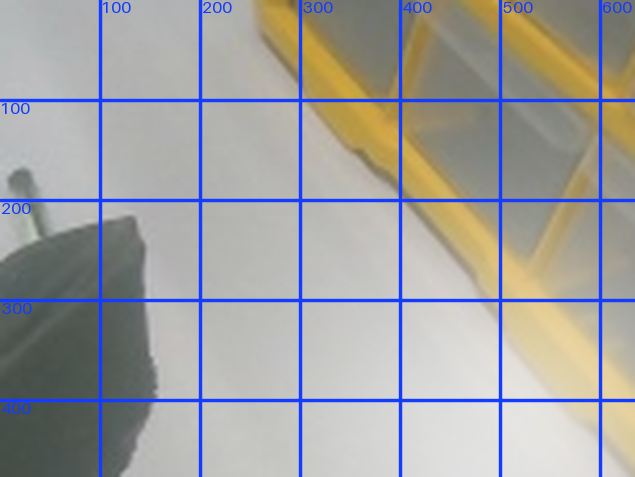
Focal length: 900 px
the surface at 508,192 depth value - 395 millimetres
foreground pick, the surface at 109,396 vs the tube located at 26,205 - The surface at 109,396
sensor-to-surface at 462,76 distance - 407 millimetres
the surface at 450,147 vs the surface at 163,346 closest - The surface at 163,346
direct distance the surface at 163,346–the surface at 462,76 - 177 millimetres
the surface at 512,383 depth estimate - 373 millimetres
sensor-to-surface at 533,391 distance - 370 millimetres
